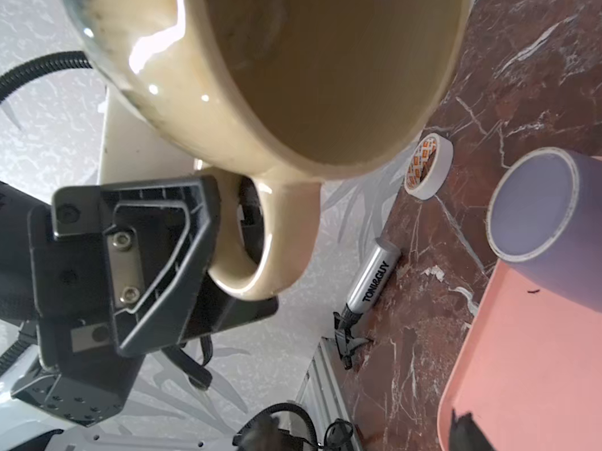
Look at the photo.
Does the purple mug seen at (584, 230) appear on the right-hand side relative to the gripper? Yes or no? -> Yes.
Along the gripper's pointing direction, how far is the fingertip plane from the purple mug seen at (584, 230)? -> 12.0 cm in the pointing direction.
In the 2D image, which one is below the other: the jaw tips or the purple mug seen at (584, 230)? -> In the 2D image, the jaw tips are below the purple mug seen at (584, 230).
